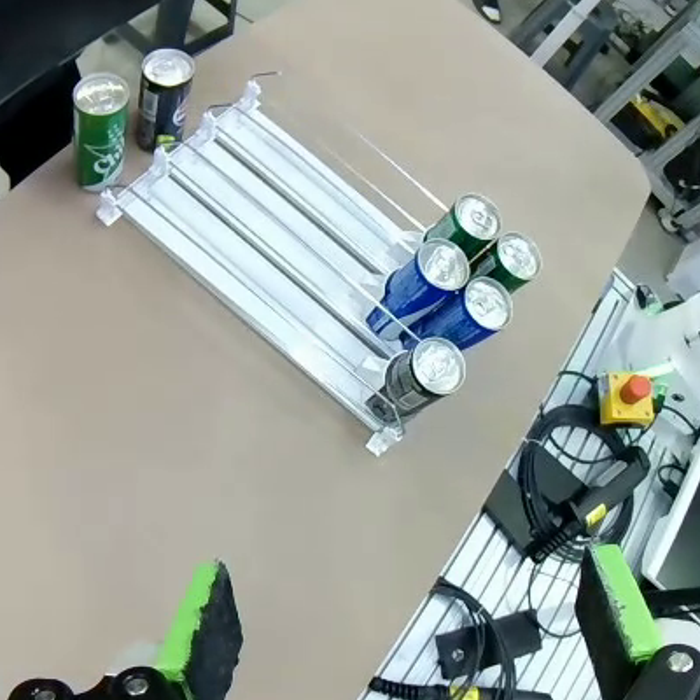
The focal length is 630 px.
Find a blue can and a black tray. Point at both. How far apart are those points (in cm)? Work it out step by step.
Blue can: at (436, 272), depth ≈ 54.8 cm
Black tray: at (48, 9), depth ≈ 50.6 cm
Difference across the image ≈ 47.8 cm
Depth difference = 54.8 − 50.6 = 4.2 cm
Straight-line distance = √(difference across the image² + depth difference²) = √(47.8² + 4.2²) = 48.0 cm
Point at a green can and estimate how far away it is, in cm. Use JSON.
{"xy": [102, 95], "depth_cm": 48.8}
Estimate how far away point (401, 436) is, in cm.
64.4
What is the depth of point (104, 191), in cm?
59.9
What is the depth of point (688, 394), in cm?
94.0
